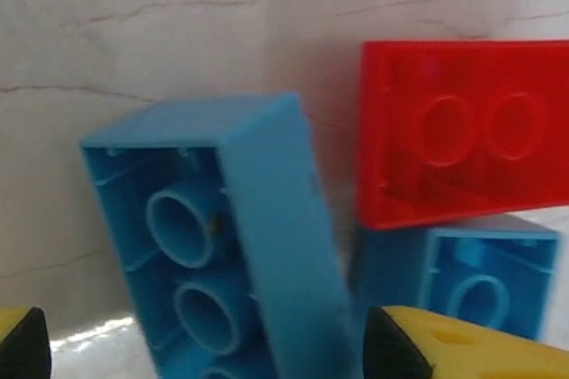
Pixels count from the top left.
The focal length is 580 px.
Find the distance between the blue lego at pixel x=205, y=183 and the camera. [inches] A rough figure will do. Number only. 3
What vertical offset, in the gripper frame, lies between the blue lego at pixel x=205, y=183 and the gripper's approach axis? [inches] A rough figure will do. up: 1
